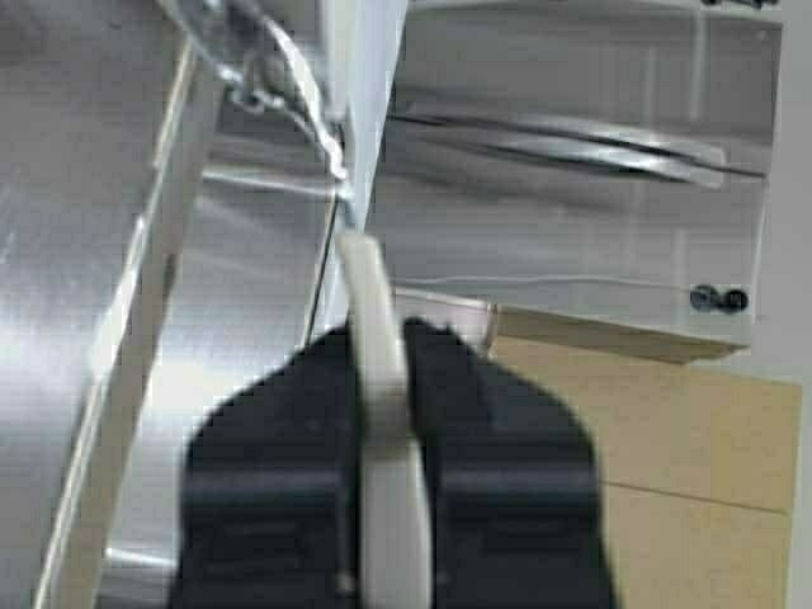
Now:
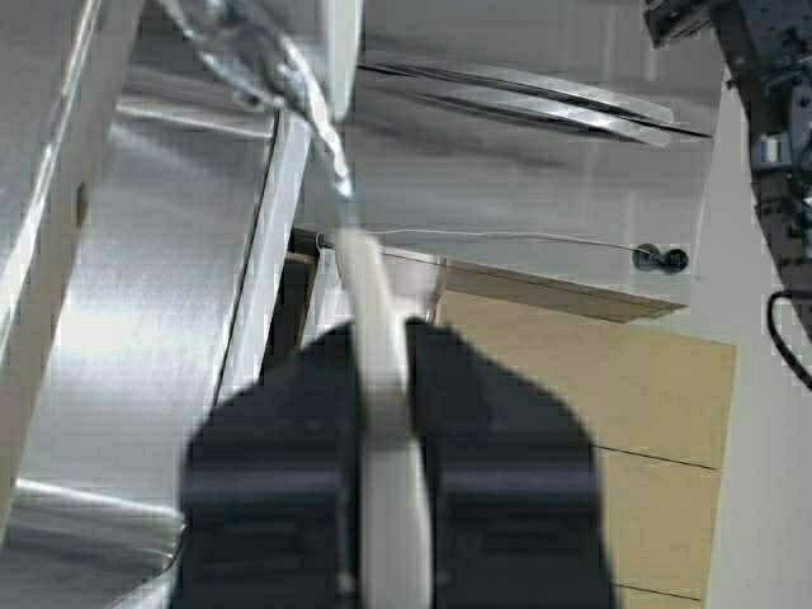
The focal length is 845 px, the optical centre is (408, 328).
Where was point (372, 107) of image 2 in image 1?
[423, 158]
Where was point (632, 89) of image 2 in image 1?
[679, 130]
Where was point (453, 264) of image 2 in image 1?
[503, 310]
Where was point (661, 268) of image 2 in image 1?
[721, 308]
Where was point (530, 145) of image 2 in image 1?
[579, 189]
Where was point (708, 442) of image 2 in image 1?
[774, 485]
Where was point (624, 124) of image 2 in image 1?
[675, 165]
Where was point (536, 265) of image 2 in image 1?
[589, 309]
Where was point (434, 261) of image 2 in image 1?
[484, 307]
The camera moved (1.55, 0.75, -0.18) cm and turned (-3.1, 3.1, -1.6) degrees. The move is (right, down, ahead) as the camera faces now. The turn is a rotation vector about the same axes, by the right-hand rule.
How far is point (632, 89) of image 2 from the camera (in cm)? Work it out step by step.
Same point in image 1: (679, 130)
Lens distortion: small
Without the rotation = (679, 130) rotated by (3.1, -3.1, 1.6) degrees = (639, 92)
Shift in x = 639 − 632 = 7 px, too small to triangulate
Depth by eye ≈ 203.6 cm
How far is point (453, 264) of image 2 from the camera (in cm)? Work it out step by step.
Same point in image 1: (503, 310)
Lens distortion: small
Without the rotation = (503, 310) rotated by (3.1, -3.1, 1.6) degrees = (458, 266)
Shift in x = 458 − 453 = 5 px, too small to triangulate
Depth by eye ≈ 202.2 cm
